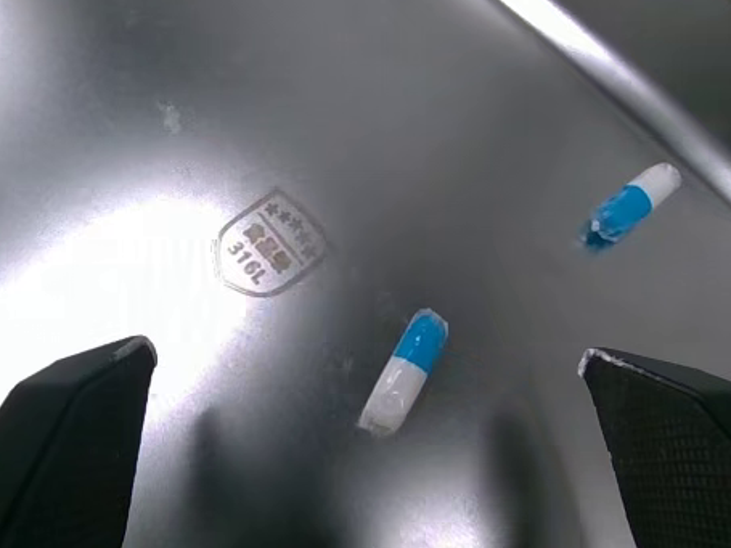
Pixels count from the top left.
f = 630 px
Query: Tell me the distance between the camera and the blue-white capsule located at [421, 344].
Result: 128 millimeters.
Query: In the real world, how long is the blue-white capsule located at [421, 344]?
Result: 27 millimeters.
